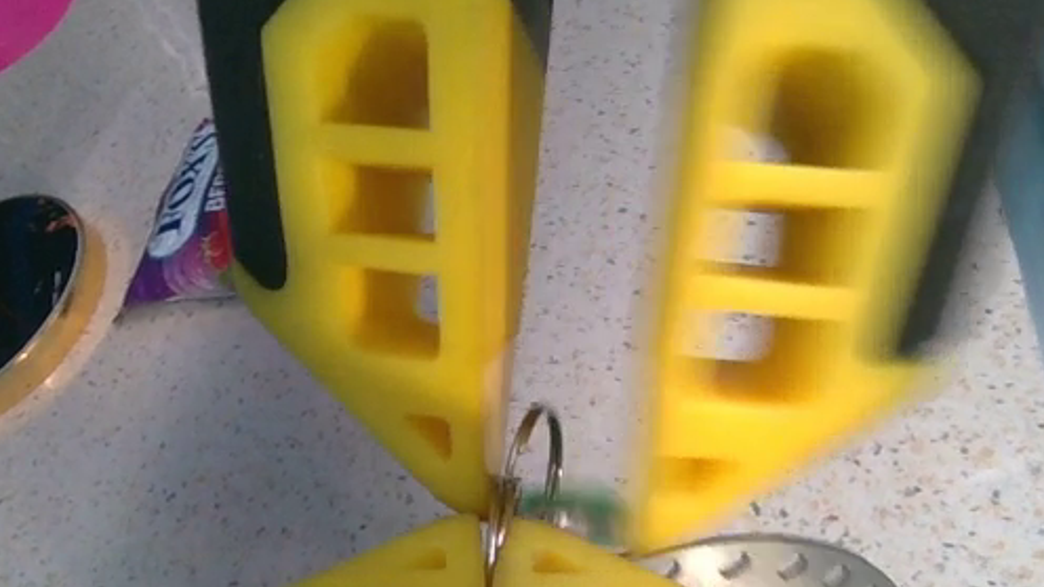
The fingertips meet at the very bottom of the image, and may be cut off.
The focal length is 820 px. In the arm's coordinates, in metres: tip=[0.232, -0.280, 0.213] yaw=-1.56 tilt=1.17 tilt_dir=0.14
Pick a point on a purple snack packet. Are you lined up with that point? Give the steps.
Purple snack packet: at (188, 257)
Going straight down, the gripper lands: below the picture
Error right in the picture ≈ -0.211 m
Error up in the picture ≈ 0.226 m
Picture right, in the arm's axes = (cos(yaw), sin(yaw)) = (cos(-1.56), sin(-1.56)) = (0.011, -1.000)
Picture up, in the arm's axes = (-sin(yaw), cos(yaw)) = (1.000, 0.011)
Move = error right × picture right + error up × picture up = -0.211 × (0.011, -1.000) + 0.226 × (1.000, 0.011) = (0.224, 0.213) m
New position = tip + move = (0.232, -0.280) + (0.224, 0.213) = (0.456, -0.067) m
Length of the move = √(0.224² + 0.213²) = 0.309 m
Lined up (within 0.02 m)? 0.309 ≥ 0.02, so no
